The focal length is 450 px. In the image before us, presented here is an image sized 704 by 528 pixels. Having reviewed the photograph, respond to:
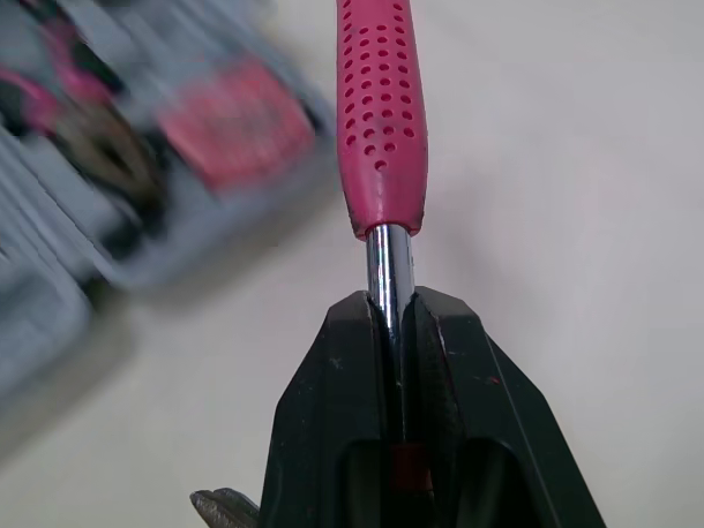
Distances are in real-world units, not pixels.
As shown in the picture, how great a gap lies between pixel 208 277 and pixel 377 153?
0.352 feet

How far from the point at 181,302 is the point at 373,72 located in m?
0.115

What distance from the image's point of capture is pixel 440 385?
6.5 centimetres

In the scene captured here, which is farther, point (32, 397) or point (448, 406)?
point (32, 397)

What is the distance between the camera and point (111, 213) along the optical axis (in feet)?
0.576

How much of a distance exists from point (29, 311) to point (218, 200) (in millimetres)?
78

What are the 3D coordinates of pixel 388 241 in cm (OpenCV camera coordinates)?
(0.8, -0.5, 9.4)

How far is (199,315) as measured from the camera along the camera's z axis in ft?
0.569

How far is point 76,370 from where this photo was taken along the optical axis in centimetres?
15.7

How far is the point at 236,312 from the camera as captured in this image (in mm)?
175

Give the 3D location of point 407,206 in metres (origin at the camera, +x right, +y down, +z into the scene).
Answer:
(0.012, -0.012, 0.097)

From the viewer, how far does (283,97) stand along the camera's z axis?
0.203 meters

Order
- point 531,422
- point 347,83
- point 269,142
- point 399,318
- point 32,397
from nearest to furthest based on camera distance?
1. point 531,422
2. point 399,318
3. point 347,83
4. point 32,397
5. point 269,142

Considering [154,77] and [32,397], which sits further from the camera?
[154,77]

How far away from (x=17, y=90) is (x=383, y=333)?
20.7 centimetres

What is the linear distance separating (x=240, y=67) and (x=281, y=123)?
0.147ft

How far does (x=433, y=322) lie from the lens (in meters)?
0.075

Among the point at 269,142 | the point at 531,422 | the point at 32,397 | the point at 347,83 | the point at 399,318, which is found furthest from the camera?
the point at 269,142

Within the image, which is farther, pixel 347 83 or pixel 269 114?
pixel 269 114

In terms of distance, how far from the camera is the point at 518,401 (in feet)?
0.202

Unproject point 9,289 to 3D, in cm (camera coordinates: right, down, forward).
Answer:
(-12.3, 0.9, 16.0)

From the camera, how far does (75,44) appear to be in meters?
0.210
